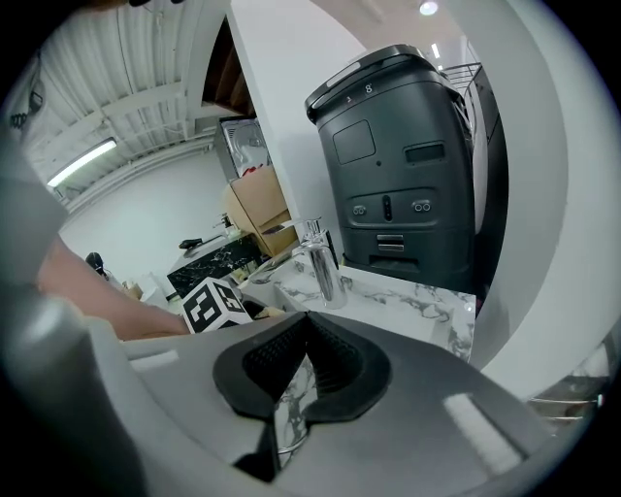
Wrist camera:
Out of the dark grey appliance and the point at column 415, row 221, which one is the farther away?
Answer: point at column 415, row 221
